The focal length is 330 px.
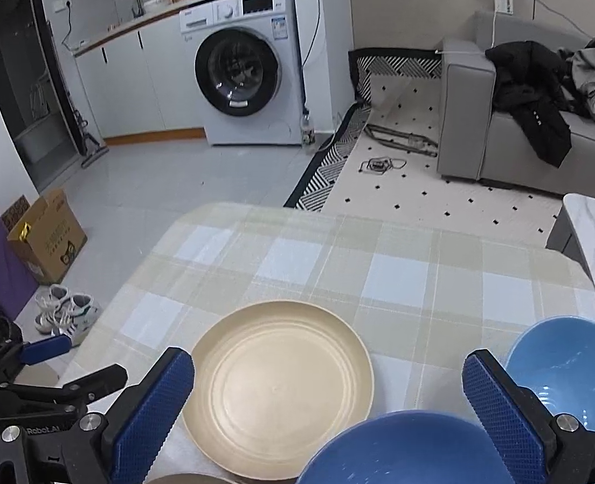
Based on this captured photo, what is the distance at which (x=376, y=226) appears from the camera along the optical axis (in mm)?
532

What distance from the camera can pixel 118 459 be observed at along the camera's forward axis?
2.27 inches

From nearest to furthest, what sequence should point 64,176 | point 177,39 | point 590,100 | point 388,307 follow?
1. point 388,307
2. point 590,100
3. point 177,39
4. point 64,176

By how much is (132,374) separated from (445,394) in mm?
397

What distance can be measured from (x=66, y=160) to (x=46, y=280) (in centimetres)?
178.6

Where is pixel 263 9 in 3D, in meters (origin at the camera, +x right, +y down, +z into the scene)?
(-0.196, -1.150, 1.347)

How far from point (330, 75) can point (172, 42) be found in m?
1.02

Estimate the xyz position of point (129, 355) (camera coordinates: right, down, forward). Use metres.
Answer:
(-0.243, 0.156, 0.410)

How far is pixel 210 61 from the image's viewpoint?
160.9cm

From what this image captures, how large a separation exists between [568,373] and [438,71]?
2.02 meters

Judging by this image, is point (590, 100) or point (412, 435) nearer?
point (412, 435)

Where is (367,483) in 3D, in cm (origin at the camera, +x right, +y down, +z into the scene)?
(5.8, 21.2, 23.1)

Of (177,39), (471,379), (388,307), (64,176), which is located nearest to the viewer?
(471,379)

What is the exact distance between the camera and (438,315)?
391 mm

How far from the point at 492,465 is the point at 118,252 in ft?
5.35

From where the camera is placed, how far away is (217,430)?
1.042 ft

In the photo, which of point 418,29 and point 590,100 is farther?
point 418,29

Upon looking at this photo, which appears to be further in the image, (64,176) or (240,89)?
(64,176)

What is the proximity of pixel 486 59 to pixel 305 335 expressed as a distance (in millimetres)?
1431

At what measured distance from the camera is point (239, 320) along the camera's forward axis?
0.41 m

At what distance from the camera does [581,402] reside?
22.8cm

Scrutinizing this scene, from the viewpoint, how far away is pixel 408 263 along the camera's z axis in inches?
18.30

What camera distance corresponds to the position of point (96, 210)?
1.77m
